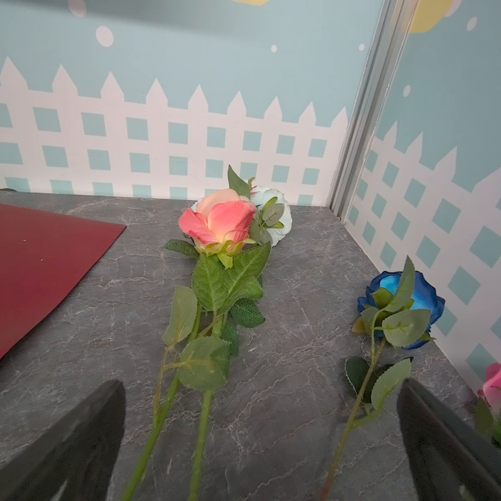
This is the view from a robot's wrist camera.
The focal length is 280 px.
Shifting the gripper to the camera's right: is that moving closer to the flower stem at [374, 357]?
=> yes
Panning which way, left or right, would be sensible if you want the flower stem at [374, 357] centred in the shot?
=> right
